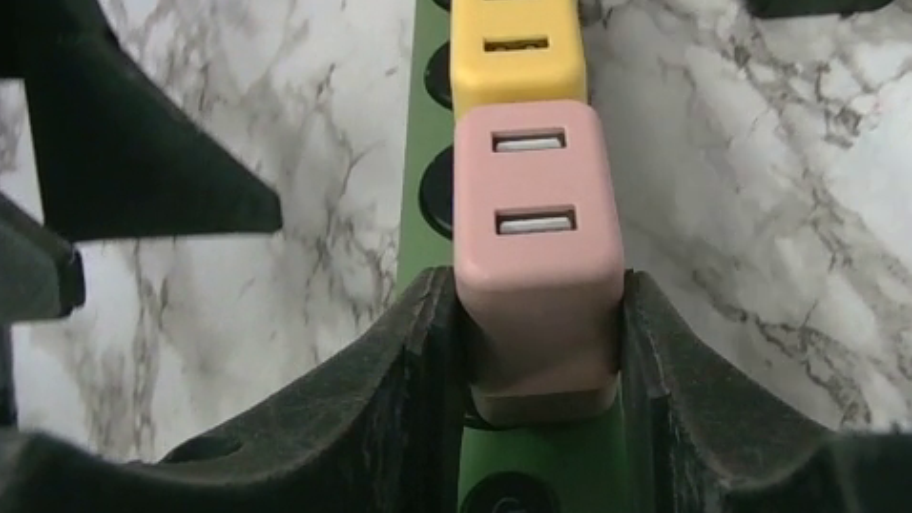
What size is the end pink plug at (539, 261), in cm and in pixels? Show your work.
Actual size ≈ 5.7 cm
Edge pixels: (525, 104), (553, 419)
Apparent size = √((553 − 525)² + (419 − 104)²) = 316 px
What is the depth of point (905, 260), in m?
0.214
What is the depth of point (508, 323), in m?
0.131
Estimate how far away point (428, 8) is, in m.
0.234
